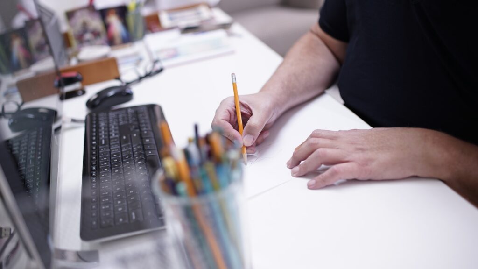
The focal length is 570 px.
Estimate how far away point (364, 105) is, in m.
1.13
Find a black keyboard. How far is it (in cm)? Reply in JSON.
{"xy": [120, 172], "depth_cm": 93.6}
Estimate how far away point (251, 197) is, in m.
0.89
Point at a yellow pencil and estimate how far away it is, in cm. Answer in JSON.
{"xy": [238, 116], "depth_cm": 99.1}
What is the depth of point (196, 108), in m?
1.17
